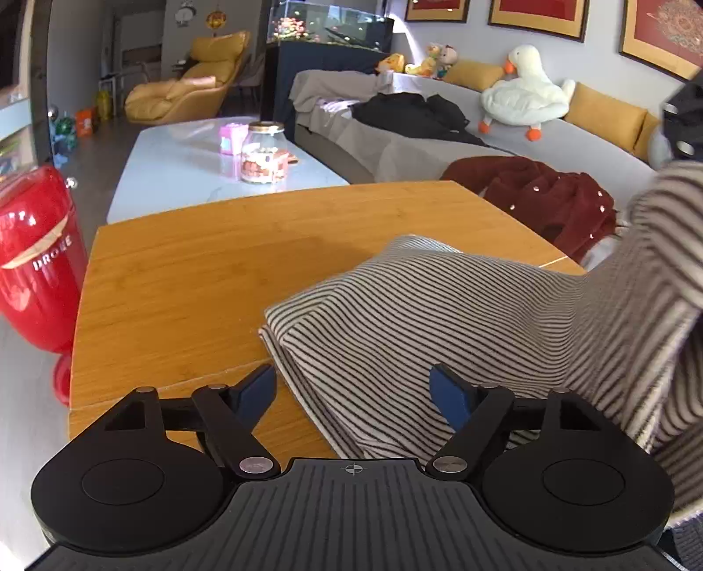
Compare the depth of the wooden table located at (x=211, y=263) and the jar located at (x=263, y=153). Which is farther?
A. the jar
B. the wooden table
A. the jar

Does pixel (x=381, y=383) appear closer to the camera than pixel (x=427, y=173) in this picture?
A. Yes
B. No
A. Yes

How far away does pixel (x=483, y=502) sit from the point where this was shot?
A. 4.7 cm
B. 6.8 cm
A. 4.7 cm

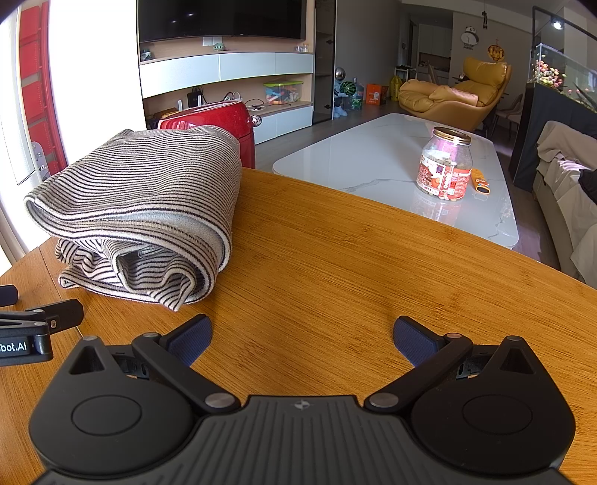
Compare the depth of the plastic snack jar located at (x=446, y=168) and the wooden table located at (x=336, y=261). Which is farther?
A. the wooden table
B. the plastic snack jar
B. the plastic snack jar

Does the white marble coffee table located at (x=373, y=164) appear closer to the camera than the yellow armchair located at (x=455, y=97) in this picture?
A. No
B. Yes
B. Yes

How far away does pixel (x=450, y=167) sit from the point where this was shot?
A. 72.9 cm
B. 50.5 cm
B. 50.5 cm

